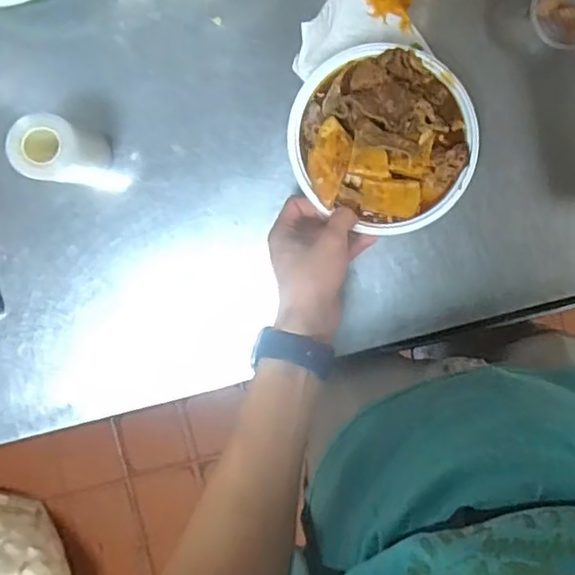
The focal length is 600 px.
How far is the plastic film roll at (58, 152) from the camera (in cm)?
53.9
